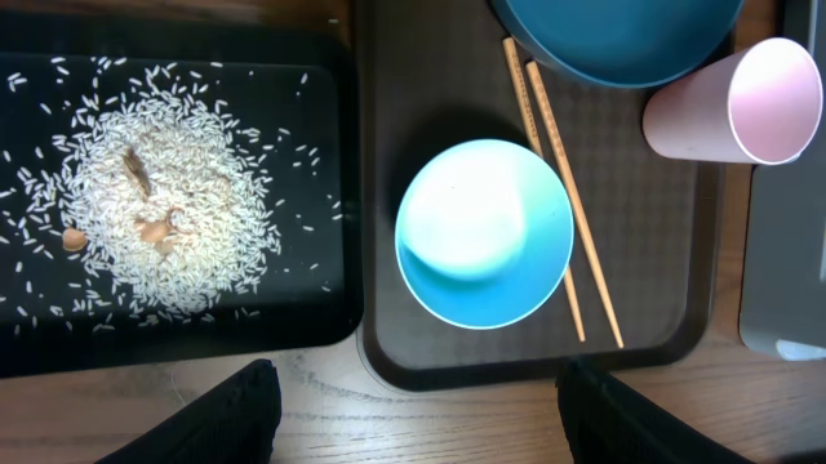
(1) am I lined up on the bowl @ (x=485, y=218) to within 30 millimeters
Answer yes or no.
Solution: No
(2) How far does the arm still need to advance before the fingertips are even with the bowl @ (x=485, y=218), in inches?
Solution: Approx. 8.3 inches.
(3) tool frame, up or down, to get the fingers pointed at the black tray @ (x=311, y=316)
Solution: The gripper should go down.
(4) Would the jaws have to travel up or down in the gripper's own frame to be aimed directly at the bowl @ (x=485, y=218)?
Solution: Go down.
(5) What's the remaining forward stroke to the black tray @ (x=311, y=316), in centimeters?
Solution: The black tray @ (x=311, y=316) is 16.4 centimeters ahead.
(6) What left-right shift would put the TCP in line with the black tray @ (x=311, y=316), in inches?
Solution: Approximately 2.8 inches left.
